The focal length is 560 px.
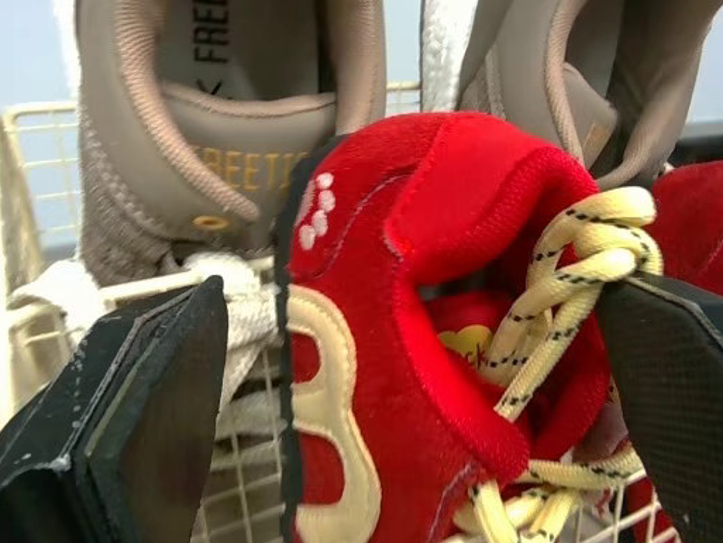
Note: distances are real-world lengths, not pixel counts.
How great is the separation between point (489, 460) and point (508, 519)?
15 mm

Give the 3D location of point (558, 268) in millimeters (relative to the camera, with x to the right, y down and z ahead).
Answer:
(33, -1, 94)

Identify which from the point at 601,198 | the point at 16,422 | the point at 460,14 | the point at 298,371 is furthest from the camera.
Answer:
the point at 460,14

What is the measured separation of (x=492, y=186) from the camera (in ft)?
0.302

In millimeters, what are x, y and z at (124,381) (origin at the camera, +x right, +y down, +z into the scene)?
(-27, 13, 64)

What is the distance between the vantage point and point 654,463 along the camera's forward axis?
8.3 cm

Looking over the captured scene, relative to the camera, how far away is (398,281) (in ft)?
0.331

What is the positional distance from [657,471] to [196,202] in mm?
107

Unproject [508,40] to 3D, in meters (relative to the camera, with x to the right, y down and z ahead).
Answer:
(0.046, -0.073, 0.174)

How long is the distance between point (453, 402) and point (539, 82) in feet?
0.365

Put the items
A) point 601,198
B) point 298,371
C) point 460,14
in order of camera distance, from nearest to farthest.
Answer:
point 601,198 < point 298,371 < point 460,14

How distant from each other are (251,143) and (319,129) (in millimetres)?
19

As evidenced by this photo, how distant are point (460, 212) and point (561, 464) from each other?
54 millimetres

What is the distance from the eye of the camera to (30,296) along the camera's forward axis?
0.138 metres

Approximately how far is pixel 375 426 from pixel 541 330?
0.036 metres

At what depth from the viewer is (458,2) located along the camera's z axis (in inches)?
7.51

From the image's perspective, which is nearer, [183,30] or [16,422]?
[16,422]

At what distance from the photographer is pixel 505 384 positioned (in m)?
0.105

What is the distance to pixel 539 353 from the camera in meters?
0.096

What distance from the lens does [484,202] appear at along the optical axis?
0.302ft

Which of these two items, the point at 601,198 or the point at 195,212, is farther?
the point at 195,212

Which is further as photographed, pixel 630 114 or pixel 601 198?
pixel 630 114

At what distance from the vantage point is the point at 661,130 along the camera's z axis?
19.8 centimetres
